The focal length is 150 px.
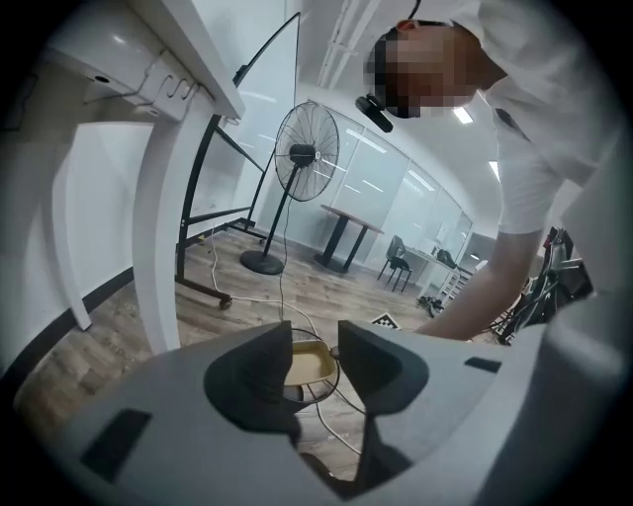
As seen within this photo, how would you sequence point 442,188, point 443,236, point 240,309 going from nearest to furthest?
point 240,309 < point 442,188 < point 443,236

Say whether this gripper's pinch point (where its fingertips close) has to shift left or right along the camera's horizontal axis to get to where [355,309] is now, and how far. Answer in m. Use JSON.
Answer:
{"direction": "right", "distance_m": 0.355}

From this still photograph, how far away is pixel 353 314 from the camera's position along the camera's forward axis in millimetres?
1127

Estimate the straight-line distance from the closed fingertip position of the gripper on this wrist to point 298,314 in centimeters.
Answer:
85.2

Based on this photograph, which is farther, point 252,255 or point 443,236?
point 443,236

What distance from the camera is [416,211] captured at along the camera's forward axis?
2.771 meters

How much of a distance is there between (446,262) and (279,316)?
3.430 m

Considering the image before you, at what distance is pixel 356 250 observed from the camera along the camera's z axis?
2197mm

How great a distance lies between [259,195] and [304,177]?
1.400 meters

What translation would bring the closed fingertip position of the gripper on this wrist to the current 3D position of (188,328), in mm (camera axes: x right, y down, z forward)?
(-523, 272, 353)

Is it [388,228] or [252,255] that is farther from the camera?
[388,228]

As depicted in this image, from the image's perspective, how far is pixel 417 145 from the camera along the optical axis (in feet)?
7.551

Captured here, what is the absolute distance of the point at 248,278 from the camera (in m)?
1.024

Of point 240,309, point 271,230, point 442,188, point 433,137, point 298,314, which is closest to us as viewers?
point 240,309

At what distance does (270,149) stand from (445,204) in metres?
3.934

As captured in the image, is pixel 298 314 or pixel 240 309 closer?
pixel 240 309

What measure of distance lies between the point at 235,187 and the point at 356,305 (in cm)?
189.0

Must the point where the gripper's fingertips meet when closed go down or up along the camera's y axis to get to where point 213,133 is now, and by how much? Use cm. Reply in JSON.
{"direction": "up", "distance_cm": 52.9}

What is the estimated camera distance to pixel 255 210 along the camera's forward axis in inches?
92.78

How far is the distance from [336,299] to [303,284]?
0.327 m

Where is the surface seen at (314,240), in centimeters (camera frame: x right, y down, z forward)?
(1.2, -17.0, 266.9)

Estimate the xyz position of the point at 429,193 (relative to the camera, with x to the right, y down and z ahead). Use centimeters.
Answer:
(257.4, -126.0, 268.0)

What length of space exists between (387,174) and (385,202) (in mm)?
530

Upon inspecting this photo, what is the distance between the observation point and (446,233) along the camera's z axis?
3.092 meters

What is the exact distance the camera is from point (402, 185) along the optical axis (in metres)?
2.549

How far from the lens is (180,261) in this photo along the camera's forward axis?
0.572 meters

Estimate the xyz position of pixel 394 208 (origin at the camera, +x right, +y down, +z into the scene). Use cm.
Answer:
(159.7, -83.3, 267.2)
